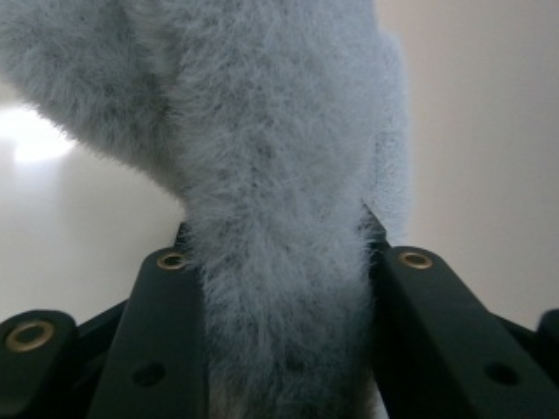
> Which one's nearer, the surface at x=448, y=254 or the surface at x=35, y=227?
the surface at x=35, y=227
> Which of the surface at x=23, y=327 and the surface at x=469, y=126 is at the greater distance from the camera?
the surface at x=469, y=126
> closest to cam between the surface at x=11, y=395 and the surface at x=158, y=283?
the surface at x=11, y=395
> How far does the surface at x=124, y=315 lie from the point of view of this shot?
6.1 cm
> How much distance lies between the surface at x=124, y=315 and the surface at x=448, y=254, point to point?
24.2 cm
